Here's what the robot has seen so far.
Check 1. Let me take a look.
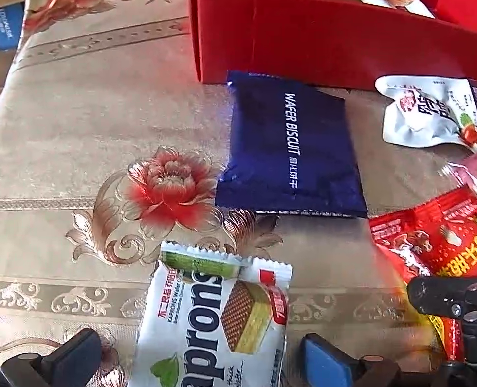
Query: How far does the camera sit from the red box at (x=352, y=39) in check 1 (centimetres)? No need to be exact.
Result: 21 cm.
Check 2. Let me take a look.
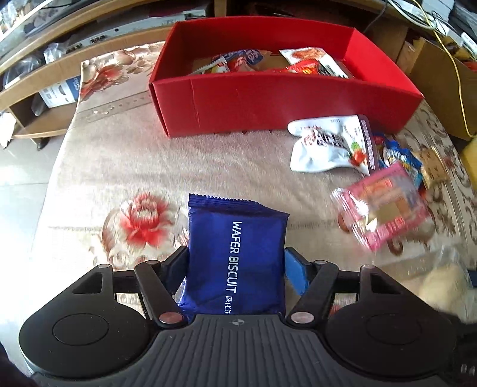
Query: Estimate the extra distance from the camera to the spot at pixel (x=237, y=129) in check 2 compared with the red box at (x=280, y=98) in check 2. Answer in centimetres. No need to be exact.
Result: 3 cm.
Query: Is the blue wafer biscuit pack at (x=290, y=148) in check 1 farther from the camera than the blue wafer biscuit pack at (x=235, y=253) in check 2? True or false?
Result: True.
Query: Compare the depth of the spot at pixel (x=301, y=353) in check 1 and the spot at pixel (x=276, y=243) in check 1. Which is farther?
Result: The spot at pixel (x=276, y=243) in check 1.
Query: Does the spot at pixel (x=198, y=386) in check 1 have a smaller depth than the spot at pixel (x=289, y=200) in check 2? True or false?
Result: True.
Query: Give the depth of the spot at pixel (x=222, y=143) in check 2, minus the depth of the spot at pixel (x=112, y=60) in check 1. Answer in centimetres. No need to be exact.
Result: -5 cm.
